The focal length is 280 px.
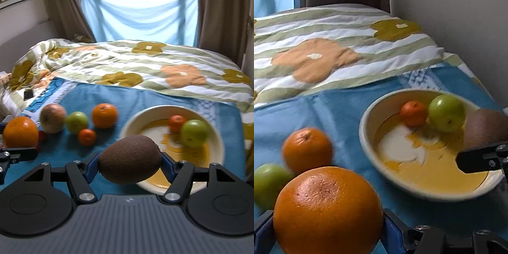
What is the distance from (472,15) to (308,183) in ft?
3.702

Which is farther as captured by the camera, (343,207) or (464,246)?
(343,207)

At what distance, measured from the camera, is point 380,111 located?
0.397m

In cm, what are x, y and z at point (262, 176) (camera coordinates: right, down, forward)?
(-12.1, 5.1, 26.6)

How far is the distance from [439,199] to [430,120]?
0.438 ft

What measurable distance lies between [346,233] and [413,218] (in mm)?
197

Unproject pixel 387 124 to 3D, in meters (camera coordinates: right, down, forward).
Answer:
(0.009, -0.004, 0.402)

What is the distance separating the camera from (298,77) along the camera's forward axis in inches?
32.74

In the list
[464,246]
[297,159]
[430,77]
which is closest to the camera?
[464,246]

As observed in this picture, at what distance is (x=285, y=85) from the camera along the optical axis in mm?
794

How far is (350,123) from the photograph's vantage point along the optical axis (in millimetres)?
405

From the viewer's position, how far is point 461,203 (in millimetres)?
318

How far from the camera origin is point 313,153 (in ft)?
1.006

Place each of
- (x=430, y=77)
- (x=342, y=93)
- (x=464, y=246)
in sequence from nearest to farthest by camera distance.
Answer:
(x=464, y=246) < (x=342, y=93) < (x=430, y=77)

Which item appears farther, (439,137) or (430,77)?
(430,77)

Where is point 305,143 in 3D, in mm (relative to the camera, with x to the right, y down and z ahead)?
(-86, 18, 307)

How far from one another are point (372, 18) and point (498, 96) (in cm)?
65.1

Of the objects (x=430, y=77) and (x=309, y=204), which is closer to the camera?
(x=309, y=204)

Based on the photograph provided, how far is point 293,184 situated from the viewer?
0.423 feet

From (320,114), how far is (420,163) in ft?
0.552

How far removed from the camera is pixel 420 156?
14.32 inches

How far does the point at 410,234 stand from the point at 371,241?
0.087ft

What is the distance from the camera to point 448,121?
0.377 meters
